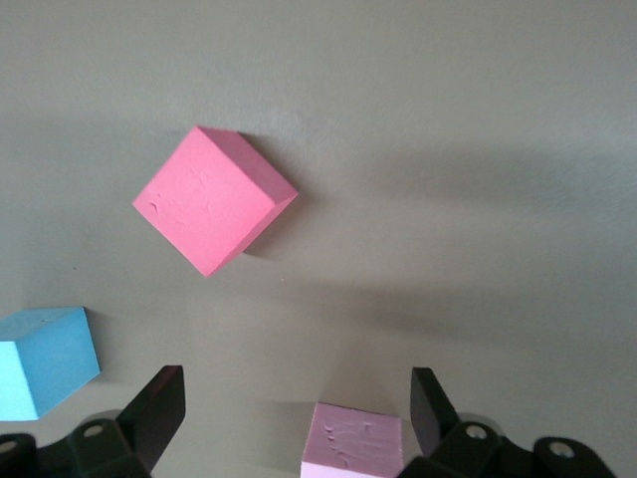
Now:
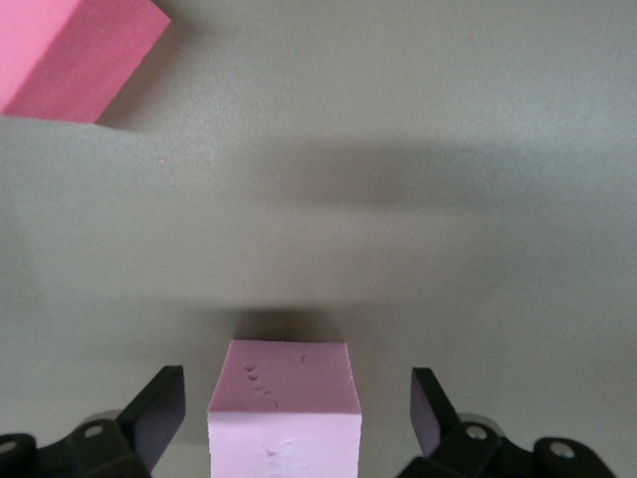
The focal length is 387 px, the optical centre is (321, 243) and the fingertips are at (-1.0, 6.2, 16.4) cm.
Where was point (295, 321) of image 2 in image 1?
[363, 394]
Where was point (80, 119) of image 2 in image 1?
[237, 256]
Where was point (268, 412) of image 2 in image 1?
[341, 469]
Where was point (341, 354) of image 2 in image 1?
[395, 427]
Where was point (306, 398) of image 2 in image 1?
[366, 462]
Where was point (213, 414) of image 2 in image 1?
[304, 465]
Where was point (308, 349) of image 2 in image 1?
[371, 419]
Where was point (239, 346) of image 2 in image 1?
[322, 409]
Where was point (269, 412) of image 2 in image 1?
[341, 469]
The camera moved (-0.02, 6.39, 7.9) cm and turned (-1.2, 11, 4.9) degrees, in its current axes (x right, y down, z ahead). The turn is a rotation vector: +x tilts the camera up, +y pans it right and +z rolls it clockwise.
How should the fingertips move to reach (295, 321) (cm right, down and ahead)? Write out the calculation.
Match in image 1: (363, 394)
Lens distortion: small
Corrected for the turn = (363, 394) rotated by (1.2, -11, -4.9) degrees = (301, 383)
Shift in y = 383 − 321 = 62 px
Pixels from centre = 383 − 243 = 140 px
Depth = (focal length × move down − pixels from centre × move ahead) / shift = (387 × 6.39 − 140 × 7.9) / 62 = (2472.93 − 1106) / 62 = 1366.93 / 62 = 22.0 cm
Right of the camera = (x − centre x) × depth / focal length = (295 − 321) × 22.0 / 387 = -1.5 cm
Down from the camera = (y − centre y) × depth / focal length = (321 − 243) × 22.0 / 387 = 4.4 cm
From the fingertips = (right, down, depth) − fingertips = (-1.5, 4.4, 22.0) − (-1.0, 6.2, 16.4) = (-0.5, -1.8, 5.6) cm
If I closed now, would that point be between the fingertips? no
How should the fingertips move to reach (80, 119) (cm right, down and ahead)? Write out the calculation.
Match in image 1: (237, 256)
Lens distortion: small
Corrected for the turn = (237, 256) rotated by (1.2, -11, -4.9) degrees = (156, 259)
Shift in y = 259 − 119 = 140 px
Pixels from centre = 259 − 243 = 16 px
Depth = (focal length × move down − pixels from centre × move ahead) / shift = (387 × 6.39 − 16 × 7.9) / 140 = (2472.93 − 126.4) / 140 = 2346.53 / 140 = 16.8 cm
Right of the camera ≈ -10.7 cm
Down from the camera ≈ -5.4 cm
From the fingertips = (right, down, depth) − fingertips = (-10.7, -5.4, 16.8) − (-1.0, 6.2, 16.4) = (-9.7, -11.6, 0.4) cm
If I closed now, would that point be between the fingertips? no
